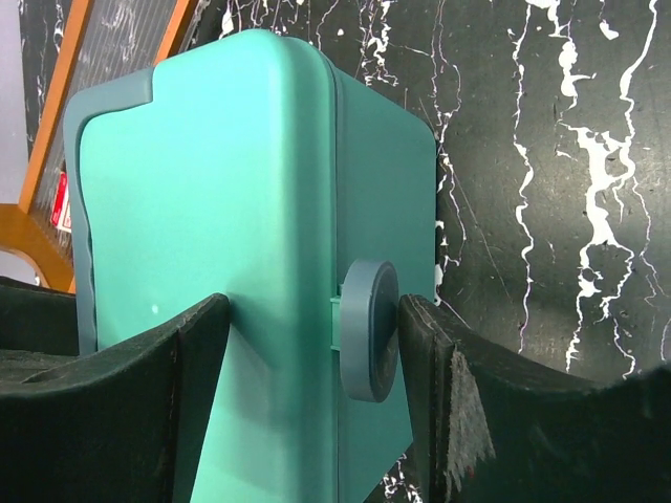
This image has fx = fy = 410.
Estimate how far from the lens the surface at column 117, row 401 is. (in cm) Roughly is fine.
7 centimeters
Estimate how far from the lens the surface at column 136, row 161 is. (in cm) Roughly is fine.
18 centimeters
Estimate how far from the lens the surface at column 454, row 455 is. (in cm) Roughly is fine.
9 centimeters
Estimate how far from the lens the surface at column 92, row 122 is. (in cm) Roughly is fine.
19 centimeters
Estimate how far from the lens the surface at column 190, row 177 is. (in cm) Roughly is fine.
16 centimeters
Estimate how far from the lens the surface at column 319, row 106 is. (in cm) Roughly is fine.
14 centimeters
